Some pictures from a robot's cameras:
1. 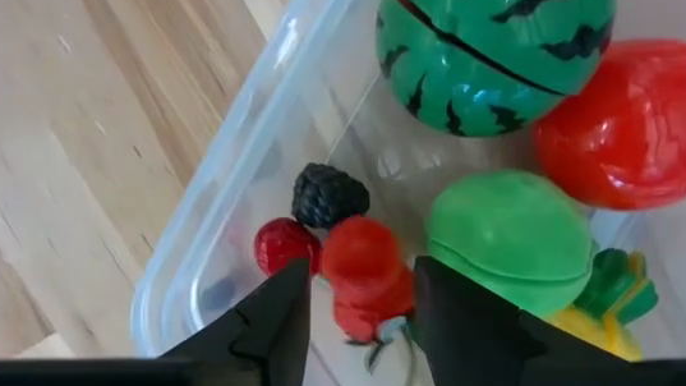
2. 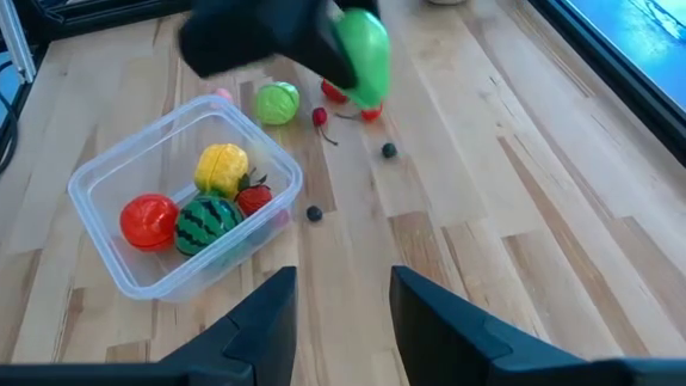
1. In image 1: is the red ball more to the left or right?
right
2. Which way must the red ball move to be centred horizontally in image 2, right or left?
right
